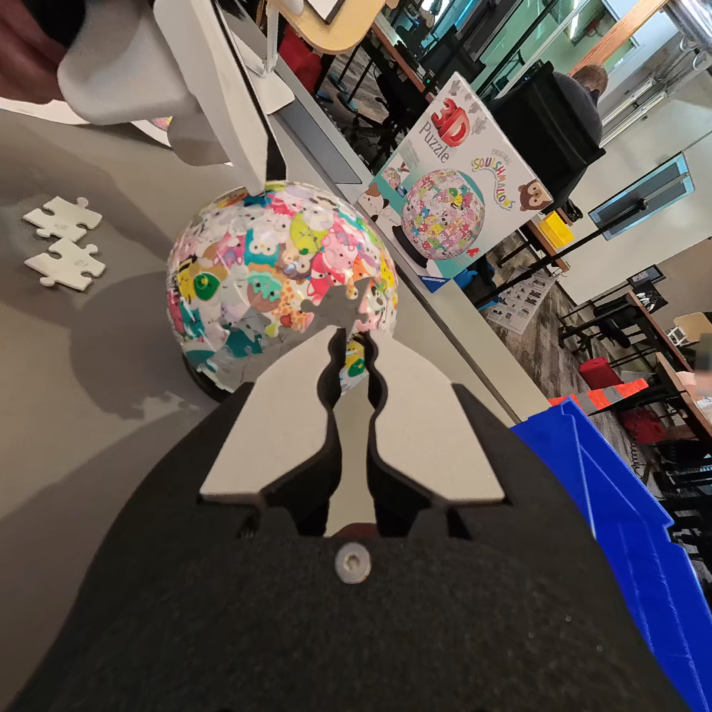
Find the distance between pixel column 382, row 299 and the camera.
The depth is 148 millimetres.
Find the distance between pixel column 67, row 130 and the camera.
The depth is 221 millimetres.
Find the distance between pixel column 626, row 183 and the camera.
The depth is 4774 millimetres.
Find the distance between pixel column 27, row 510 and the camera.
The depth is 127 millimetres.
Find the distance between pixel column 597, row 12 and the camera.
The depth is 4095 millimetres.
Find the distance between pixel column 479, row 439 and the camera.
The depth is 76 millimetres.
